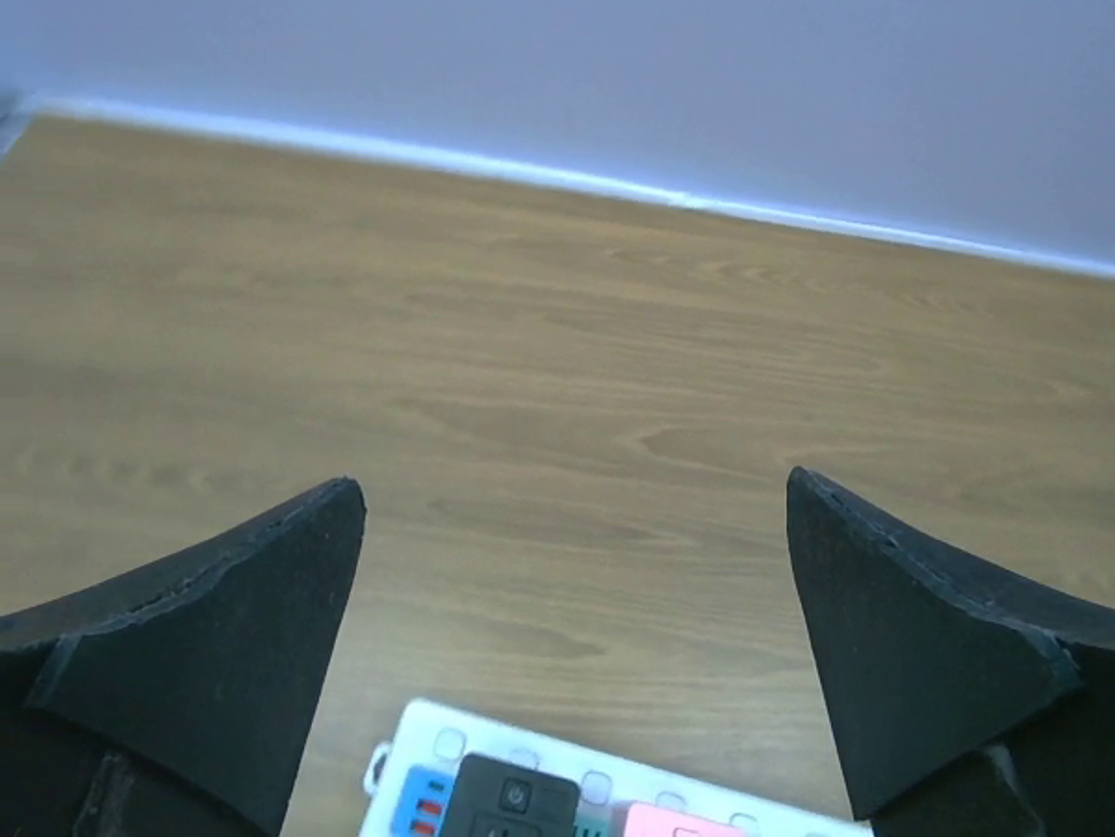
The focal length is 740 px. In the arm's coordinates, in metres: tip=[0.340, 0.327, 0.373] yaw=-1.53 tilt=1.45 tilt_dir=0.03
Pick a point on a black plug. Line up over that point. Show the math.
Black plug: at (509, 804)
Going straight down, the gripper lands at: (546, 734)
Gap right in the image ≈ -0.017 m
Gap up in the image ≈ -0.039 m
Image right, in the arm's axes = (cos(yaw), sin(yaw)) = (cos(-1.53), sin(-1.53)) = (0.041, -0.999)
Image up, in the arm's axes = (-sin(yaw), cos(yaw)) = (0.999, 0.041)
Move = gap right × image right + gap up × image up = -0.017 × (0.041, -0.999) + (-0.039) × (0.999, 0.041) = (-0.040, 0.015) m
New position = tip + move = (0.340, 0.327) + (-0.040, 0.015) = (0.300, 0.342) m
Distance to move = √((-0.040)² + 0.015²) = 0.043 m
Lined up already (within 0.02 m)? 0.043 ≥ 0.02, so no
